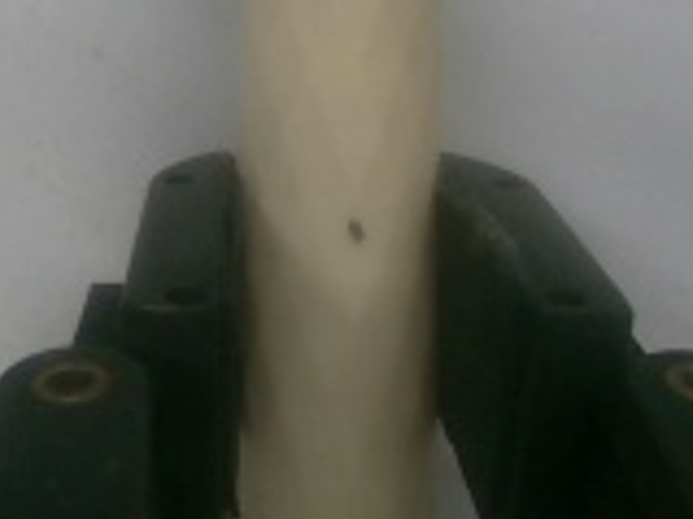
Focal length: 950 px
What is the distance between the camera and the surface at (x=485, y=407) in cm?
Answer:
8.5 centimetres.
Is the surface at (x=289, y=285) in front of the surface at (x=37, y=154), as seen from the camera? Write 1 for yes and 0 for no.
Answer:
1
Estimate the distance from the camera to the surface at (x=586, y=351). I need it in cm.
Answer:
7.7 centimetres.
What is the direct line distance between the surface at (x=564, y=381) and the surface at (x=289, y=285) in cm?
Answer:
2.7 centimetres.
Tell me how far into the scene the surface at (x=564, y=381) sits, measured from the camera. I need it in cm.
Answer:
7.8 centimetres.
